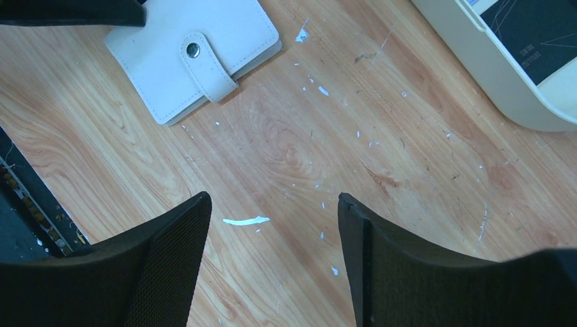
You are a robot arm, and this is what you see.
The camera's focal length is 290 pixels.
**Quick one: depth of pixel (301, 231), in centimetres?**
About 20.6cm from the camera.

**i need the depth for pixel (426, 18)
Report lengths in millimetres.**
185mm or so.

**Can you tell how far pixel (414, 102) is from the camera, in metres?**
Estimated at 0.196m.

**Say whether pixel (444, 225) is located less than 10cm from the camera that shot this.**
No.

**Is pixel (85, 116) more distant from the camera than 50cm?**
No.

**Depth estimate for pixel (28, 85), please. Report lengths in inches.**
Roughly 9.1in.

